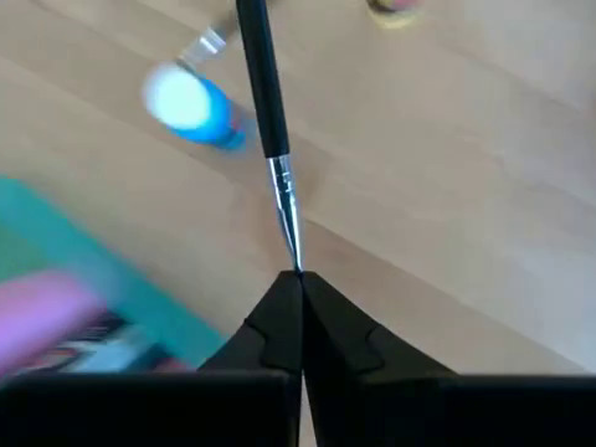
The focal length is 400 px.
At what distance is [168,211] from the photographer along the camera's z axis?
0.29 meters

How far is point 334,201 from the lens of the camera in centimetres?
28.1

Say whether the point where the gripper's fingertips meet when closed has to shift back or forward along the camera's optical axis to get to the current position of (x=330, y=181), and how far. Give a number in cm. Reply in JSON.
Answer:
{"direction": "forward", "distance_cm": 17.0}

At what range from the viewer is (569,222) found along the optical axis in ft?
0.89

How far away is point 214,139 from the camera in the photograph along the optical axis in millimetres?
230

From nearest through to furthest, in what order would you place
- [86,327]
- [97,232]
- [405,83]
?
[86,327], [405,83], [97,232]

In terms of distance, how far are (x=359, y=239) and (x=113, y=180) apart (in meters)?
0.18

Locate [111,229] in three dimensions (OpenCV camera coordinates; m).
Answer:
(-0.142, 0.004, 0.294)

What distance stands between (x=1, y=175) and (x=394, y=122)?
298 mm

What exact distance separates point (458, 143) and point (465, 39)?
6.6 centimetres

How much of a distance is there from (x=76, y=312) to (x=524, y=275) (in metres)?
0.29

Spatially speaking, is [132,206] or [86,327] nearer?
[86,327]

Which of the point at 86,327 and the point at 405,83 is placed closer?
the point at 86,327

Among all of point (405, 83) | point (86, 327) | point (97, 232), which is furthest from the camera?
point (97, 232)

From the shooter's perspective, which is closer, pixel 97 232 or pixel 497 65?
pixel 497 65

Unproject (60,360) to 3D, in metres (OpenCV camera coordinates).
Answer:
(-0.134, 0.077, 0.216)

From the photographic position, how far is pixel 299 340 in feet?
0.23

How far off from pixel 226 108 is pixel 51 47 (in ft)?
0.57

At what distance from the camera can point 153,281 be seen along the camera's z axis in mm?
296

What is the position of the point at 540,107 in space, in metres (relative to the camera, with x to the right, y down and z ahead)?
(0.152, -0.073, 0.266)

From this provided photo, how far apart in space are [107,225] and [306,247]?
0.494 feet

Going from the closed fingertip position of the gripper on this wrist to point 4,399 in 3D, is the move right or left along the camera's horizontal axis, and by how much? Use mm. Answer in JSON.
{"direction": "left", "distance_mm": 26}

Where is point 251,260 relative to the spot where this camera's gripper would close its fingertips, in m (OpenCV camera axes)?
(-0.035, 0.008, 0.179)

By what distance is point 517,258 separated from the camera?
276 mm

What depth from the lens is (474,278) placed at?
0.28 metres

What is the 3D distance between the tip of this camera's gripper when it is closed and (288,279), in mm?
13

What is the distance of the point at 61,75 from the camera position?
0.938 feet
